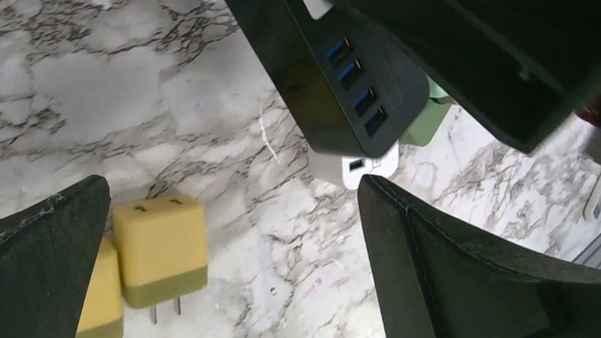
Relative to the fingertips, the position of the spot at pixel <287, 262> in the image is lower.
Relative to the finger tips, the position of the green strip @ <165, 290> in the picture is lower.
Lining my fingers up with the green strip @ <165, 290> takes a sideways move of 4 centimetres left.
